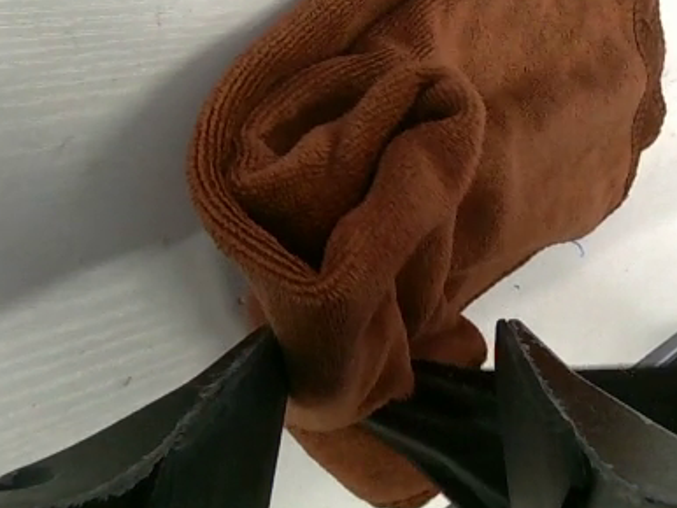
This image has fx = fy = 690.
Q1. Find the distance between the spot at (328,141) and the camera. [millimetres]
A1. 145 millimeters

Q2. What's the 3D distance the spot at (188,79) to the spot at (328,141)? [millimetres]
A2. 39 millimeters

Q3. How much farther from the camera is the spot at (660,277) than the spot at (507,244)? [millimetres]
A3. 188 millimeters

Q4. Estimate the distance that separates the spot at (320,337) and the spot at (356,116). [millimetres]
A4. 48 millimeters

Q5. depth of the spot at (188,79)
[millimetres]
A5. 160 millimeters

